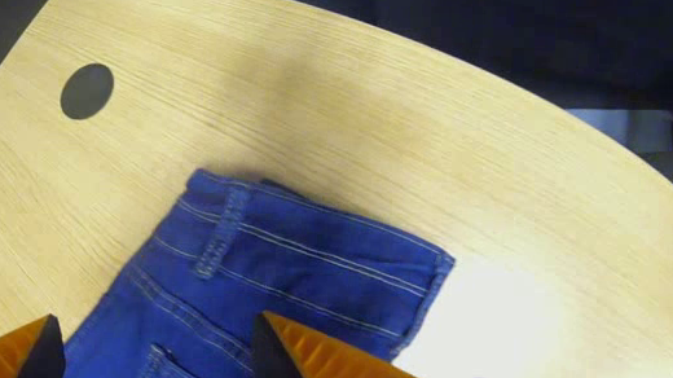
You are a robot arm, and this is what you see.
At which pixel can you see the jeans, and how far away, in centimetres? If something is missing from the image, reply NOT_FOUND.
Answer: (219, 348), 21.9 cm
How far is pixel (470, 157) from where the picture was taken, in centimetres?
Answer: Pixel (470, 157) sits about 25.3 cm away.
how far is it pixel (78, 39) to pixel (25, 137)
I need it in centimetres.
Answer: About 12.0 cm, straight-line.
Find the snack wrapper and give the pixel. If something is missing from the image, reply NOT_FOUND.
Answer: NOT_FOUND
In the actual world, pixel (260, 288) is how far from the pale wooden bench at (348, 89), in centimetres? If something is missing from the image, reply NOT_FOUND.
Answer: My estimate is 15.0 cm.
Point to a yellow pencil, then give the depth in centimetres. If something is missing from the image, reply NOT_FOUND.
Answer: NOT_FOUND
